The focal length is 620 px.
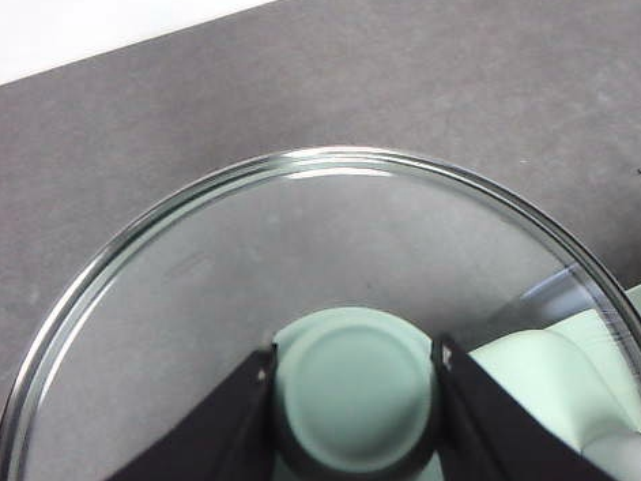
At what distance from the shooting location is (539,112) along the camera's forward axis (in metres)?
0.479

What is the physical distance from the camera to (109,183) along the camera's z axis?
46.6 cm

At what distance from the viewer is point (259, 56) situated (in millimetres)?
520

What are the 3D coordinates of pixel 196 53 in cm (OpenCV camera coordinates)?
(-10.5, -15.8, 52.4)

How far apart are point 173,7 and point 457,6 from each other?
0.808 ft

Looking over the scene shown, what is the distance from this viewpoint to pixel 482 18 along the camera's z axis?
0.531 metres

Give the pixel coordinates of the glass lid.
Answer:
(183, 290)

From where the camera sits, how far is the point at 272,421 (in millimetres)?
107

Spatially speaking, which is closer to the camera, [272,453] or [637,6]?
[272,453]

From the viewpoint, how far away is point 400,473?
10.0 centimetres

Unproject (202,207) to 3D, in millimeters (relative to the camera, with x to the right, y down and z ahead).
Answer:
(-32, -9, 168)

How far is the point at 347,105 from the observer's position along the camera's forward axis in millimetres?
491

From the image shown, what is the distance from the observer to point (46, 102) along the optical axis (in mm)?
505

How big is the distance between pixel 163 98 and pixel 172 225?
0.365m

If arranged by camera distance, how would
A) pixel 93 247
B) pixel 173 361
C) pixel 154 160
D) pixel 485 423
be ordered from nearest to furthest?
1. pixel 485 423
2. pixel 173 361
3. pixel 93 247
4. pixel 154 160

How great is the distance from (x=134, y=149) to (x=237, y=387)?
0.410 m

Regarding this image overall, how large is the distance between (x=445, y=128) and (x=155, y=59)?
25.0cm

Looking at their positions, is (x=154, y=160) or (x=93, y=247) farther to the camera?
(x=154, y=160)
